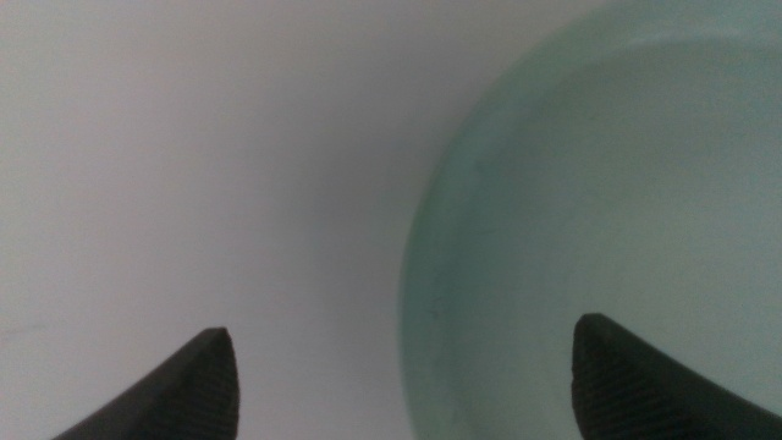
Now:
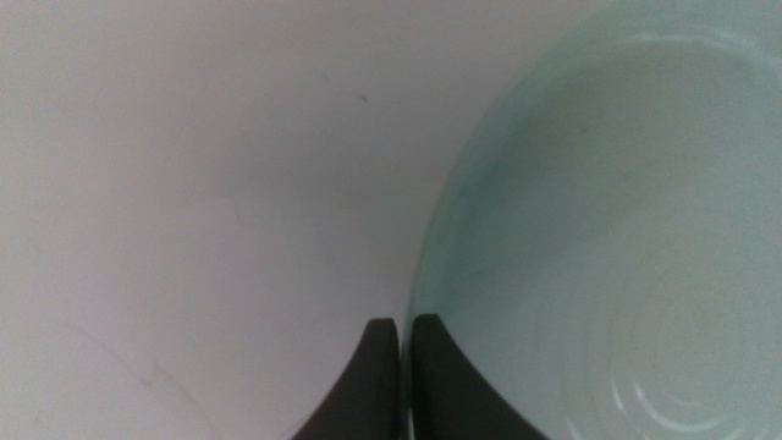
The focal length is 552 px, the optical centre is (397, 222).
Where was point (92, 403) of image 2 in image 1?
out of view
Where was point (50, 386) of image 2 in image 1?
out of view
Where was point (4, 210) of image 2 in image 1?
out of view
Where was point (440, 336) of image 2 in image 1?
on the gripper
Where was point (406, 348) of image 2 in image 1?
on the gripper
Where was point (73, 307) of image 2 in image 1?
out of view
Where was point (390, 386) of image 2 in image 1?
on the gripper
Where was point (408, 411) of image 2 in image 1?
on the gripper
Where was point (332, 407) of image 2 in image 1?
on the gripper
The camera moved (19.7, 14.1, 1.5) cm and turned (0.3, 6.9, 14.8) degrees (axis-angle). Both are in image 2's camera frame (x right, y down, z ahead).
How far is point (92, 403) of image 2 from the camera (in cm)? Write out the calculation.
In image 1: out of view, so can't triangulate
Depth by eye ≈ 15.6 cm
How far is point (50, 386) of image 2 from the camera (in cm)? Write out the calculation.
In image 1: out of view, so can't triangulate
Depth by eye ≈ 15.4 cm
